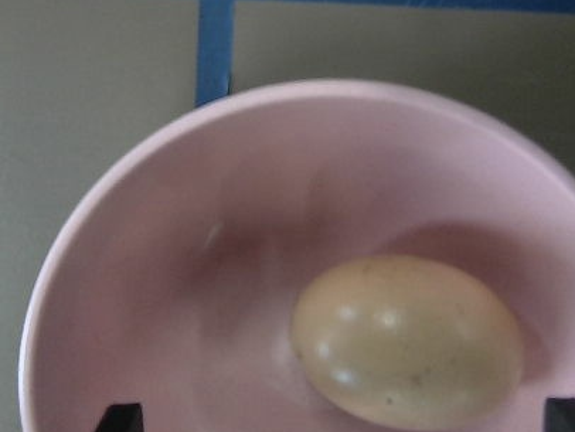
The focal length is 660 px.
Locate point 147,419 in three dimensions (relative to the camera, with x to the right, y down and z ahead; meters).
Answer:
(-0.037, 0.054, 0.177)

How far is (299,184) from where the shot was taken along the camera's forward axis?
17.7 cm

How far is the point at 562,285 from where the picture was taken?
6.20 inches

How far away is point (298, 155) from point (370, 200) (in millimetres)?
27

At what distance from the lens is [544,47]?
0.584 ft

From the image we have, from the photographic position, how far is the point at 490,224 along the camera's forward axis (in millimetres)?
169

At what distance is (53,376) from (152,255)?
0.037 meters

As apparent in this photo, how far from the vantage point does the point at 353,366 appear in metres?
0.160

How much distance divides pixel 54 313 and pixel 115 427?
30 millimetres

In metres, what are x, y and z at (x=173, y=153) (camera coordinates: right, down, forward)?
(-0.025, -0.013, 0.141)

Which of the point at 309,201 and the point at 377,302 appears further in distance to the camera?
the point at 309,201

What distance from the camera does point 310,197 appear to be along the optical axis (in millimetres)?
180

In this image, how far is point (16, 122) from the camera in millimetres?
190

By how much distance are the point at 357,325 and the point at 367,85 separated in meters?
0.061

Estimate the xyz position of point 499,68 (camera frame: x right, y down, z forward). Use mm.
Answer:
(59, -41, 180)

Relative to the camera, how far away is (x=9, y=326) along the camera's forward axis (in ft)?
0.659

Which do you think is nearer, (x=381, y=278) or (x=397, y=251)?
(x=381, y=278)

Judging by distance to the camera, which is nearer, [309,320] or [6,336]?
[309,320]

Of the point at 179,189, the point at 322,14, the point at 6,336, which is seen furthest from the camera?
the point at 6,336

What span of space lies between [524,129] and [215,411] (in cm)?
11.9

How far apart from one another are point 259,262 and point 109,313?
0.044 m

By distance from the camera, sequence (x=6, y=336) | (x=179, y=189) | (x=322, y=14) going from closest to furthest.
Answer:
(x=179, y=189), (x=322, y=14), (x=6, y=336)

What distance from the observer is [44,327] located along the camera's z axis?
148mm
